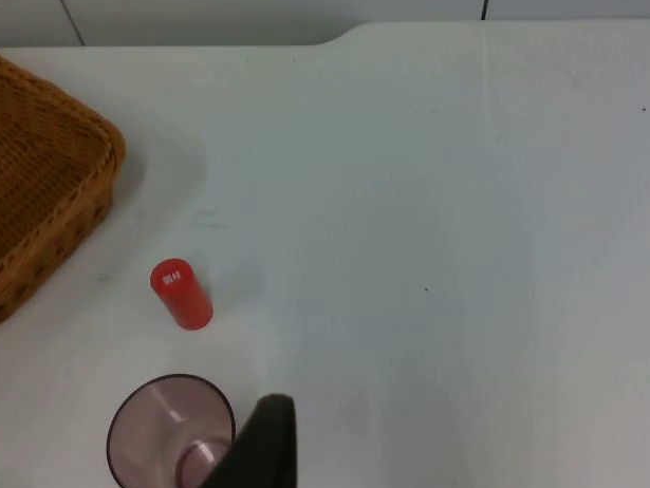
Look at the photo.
**Question:** Work out how far the spot at 85,257 is from the camera's viewpoint.
A: 34.8 inches B: 20.5 inches
**Answer:** B: 20.5 inches

**Question:** Need the farther of the translucent pinkish plastic cup near 171,439 and the spot at 425,240 from the camera.
A: the translucent pinkish plastic cup near 171,439 B: the spot at 425,240
**Answer:** B: the spot at 425,240

**Question:** Please tell me the depth of the small red cylinder near 182,294 as seen from the camera.
A: 35.4 inches B: 151.8 inches C: 17.1 inches D: 73.3 inches
**Answer:** C: 17.1 inches

**Question:** Which object, the spot at 6,165 or the spot at 243,439, has more distance to the camera?
A: the spot at 243,439 B: the spot at 6,165
**Answer:** B: the spot at 6,165

**Question:** What is the direct line distance between the small red cylinder near 182,294 and the translucent pinkish plastic cup near 171,439?
A: 1.8 inches B: 3.8 inches
**Answer:** B: 3.8 inches

